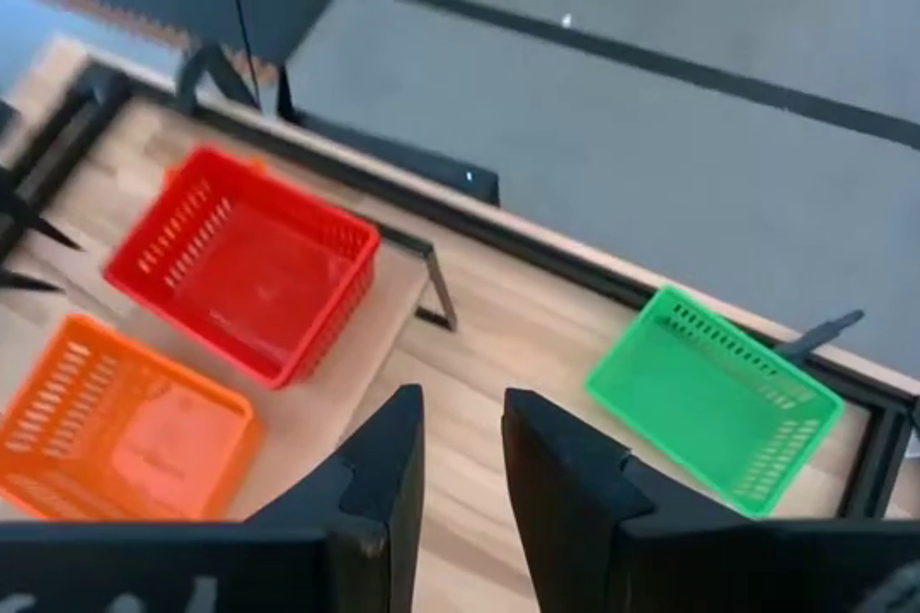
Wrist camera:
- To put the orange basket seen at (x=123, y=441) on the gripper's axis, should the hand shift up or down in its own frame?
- down
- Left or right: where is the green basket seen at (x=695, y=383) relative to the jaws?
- right
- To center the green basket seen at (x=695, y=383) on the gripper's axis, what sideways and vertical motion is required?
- 234 mm to the right and 174 mm down
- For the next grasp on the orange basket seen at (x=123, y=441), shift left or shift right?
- left
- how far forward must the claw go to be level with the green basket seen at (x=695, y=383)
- about 330 mm
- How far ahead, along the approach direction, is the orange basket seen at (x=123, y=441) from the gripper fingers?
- about 236 mm
